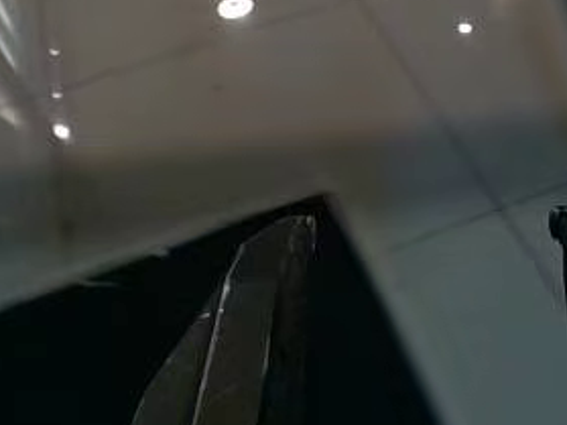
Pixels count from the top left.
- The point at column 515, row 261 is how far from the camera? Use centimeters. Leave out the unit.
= 97.2
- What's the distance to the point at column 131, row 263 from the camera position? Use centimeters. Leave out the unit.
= 108.0
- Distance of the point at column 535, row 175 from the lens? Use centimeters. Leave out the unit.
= 104.5
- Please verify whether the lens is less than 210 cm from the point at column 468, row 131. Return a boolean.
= true
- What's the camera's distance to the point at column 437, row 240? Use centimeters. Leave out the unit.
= 101.1
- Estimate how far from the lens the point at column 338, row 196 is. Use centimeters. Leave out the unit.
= 108.9
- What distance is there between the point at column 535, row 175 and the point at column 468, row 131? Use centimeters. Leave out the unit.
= 12.1
